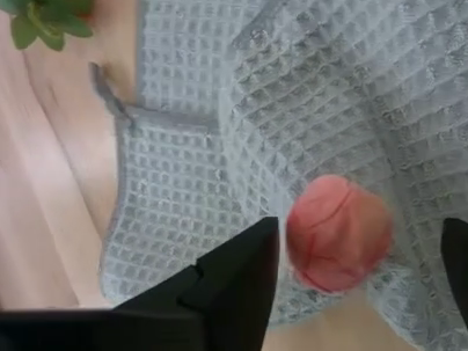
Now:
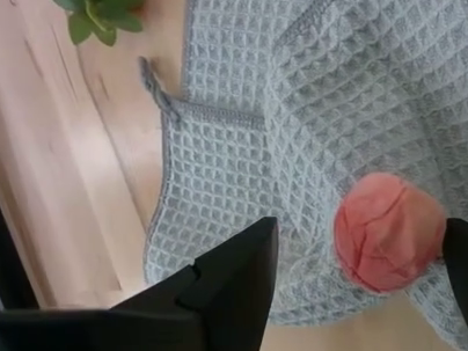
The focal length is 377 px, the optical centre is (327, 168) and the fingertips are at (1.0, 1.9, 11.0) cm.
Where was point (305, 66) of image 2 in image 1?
[258, 70]
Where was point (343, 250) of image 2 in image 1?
[294, 253]
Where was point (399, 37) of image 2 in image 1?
[349, 41]
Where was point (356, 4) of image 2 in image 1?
[306, 8]
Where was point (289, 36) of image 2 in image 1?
[241, 40]
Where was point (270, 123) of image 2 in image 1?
[225, 127]
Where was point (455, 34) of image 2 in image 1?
[401, 38]
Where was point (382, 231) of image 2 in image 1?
[329, 233]
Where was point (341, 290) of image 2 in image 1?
[295, 292]
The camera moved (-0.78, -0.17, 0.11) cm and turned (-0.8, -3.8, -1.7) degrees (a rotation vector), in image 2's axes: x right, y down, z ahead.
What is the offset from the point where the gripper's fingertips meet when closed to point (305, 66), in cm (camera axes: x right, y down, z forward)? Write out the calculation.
In image 1: (258, 70)
Lens distortion: small
With the camera's turn undone = (258, 70) rotated by (0.8, 3.8, 1.7) degrees = (286, 64)
Shift in x = 286 - 305 = -19 px
Pixels from centre = 286 - 327 = -41 px
Depth = (focal length · move right - pixels from centre · move ahead) / shift = (377 · (-0.78) - (-41) · 0.11) / (-19) = (-294.06 - (-4.51)) / (-19) = -289.55 / (-19) = 15.2 cm
Right of the camera = (x - centre x) · depth / focal length = (305 - 327) · 15.2 / 377 = -0.9 cm
Down from the camera = (y - centre y) · depth / focal length = (66 - 168) · 15.2 / 377 = -4.1 cm
From the fingertips = (right, down, depth) - fingertips = (-0.9, -4.1, 15.2) - (1.0, 1.9, 11.0) = (-1.9, -6.0, 4.2) cm
If I closed now, would that point be between the fingertips? no
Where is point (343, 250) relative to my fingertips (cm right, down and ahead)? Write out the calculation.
In image 1: (294, 253)
Lens distortion: small
With the camera's turn undone = (294, 253) rotated by (0.8, 3.8, 1.7) degrees = (317, 247)
Shift in x = 317 - 343 = -26 px
Pixels from centre = 317 - 327 = -10 px
Depth = (focal length · move right - pixels from centre · move ahead) / shift = (377 · (-0.78) - (-10) · 0.11) / (-26) = (-294.06 - (-1.1)) / (-26) = -292.96 / (-26) = 11.3 cm
Right of the camera = (x - centre x) · depth / focal length = (343 - 327) · 11.3 / 377 = 0.5 cm
Down from the camera = (y - centre y) · depth / focal length = (250 - 168) · 11.3 / 377 = 2.5 cm
From the fingertips = (right, down, depth) - fingertips = (0.5, 2.5, 11.3) - (1.0, 1.9, 11.0) = (-0.5, 0.6, 0.3) cm
If I closed now, would that point be between the fingertips? yes
